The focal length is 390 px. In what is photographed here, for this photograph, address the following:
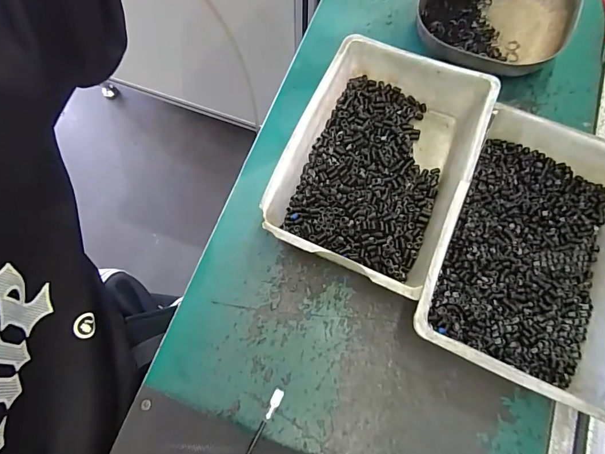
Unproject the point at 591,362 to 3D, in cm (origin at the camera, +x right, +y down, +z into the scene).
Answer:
(20.6, 9.7, 28.1)

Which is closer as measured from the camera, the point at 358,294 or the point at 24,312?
the point at 24,312

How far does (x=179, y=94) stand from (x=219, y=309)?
0.90m

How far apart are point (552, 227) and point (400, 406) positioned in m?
0.19

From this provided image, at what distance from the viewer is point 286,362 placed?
0.31m

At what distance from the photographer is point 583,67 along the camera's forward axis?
0.39m

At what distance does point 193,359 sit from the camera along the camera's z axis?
1.017 ft

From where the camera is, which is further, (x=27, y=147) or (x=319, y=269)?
(x=319, y=269)

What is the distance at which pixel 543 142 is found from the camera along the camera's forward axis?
0.33 m

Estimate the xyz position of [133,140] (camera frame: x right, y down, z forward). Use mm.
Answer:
(-518, -263, 1172)

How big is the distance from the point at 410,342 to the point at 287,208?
5.83 inches

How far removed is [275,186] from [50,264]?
17.4 centimetres

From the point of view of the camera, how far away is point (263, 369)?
30.7cm

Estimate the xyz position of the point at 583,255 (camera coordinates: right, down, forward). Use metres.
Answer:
(0.230, 0.024, 0.324)

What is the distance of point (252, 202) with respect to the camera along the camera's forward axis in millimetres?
354

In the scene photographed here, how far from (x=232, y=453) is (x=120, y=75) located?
3.577ft

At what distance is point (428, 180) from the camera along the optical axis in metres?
0.35

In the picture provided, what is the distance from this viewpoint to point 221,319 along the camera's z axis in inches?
12.62

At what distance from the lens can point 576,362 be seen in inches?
11.36

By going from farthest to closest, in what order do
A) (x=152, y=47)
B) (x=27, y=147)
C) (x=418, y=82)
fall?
(x=152, y=47)
(x=418, y=82)
(x=27, y=147)

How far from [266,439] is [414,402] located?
116mm

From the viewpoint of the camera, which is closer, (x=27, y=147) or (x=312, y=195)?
(x=27, y=147)

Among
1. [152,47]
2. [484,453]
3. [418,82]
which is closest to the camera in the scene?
[484,453]
